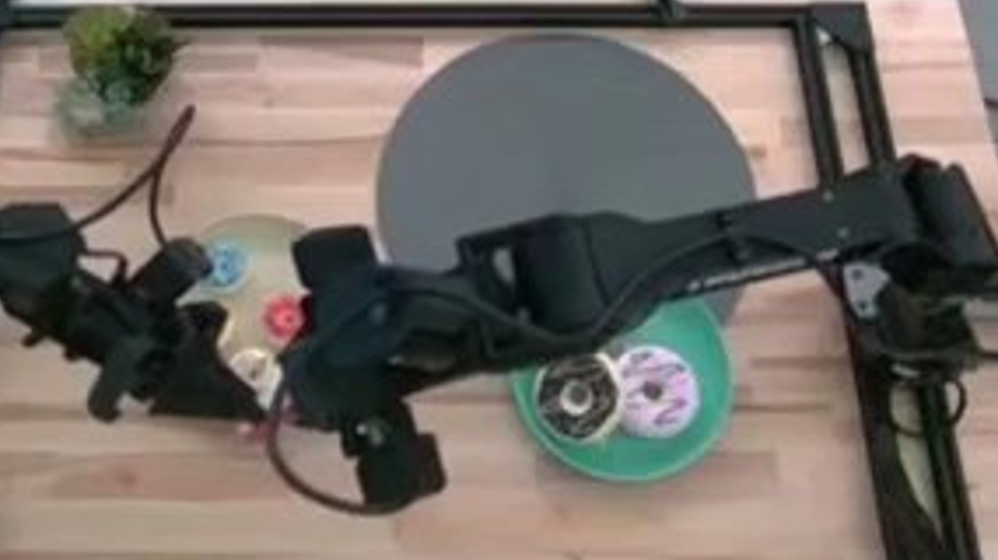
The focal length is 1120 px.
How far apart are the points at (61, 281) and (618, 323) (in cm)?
37.4
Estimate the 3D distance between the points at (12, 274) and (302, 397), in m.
0.209
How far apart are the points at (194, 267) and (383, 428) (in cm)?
17.3
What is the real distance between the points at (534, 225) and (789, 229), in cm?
14.3
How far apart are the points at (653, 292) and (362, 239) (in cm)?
21.9
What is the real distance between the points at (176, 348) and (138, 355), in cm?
5.6
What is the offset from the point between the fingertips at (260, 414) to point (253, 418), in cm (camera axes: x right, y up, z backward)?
-0.5, -0.2, 0.4
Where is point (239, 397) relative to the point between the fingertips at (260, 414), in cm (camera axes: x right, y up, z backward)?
-1.4, 1.4, 0.7
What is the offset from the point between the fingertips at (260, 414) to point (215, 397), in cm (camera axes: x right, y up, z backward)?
-3.1, 1.4, 0.8
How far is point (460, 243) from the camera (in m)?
0.647
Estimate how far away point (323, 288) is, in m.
0.736
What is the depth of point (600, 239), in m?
0.629
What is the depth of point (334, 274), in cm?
73.5
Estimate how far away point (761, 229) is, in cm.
63.1
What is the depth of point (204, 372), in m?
0.783
